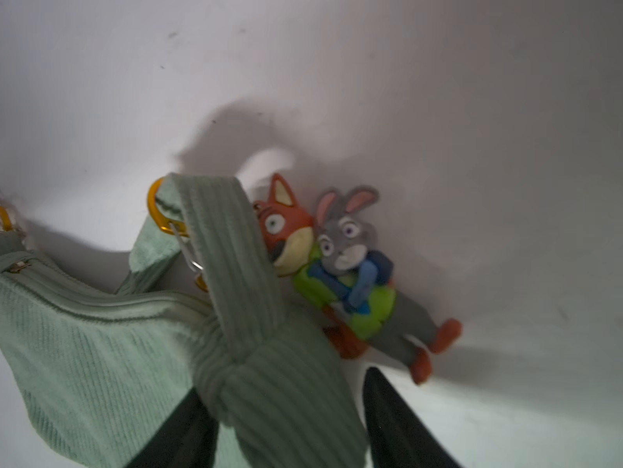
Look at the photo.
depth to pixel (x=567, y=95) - 6.8cm
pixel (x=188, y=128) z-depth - 10.5cm
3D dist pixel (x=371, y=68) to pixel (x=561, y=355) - 9.7cm
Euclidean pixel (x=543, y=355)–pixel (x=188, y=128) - 14.4cm
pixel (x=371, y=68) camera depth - 8.0cm
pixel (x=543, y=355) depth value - 8.6cm
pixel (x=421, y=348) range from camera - 9.7cm
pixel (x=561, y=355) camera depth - 8.4cm
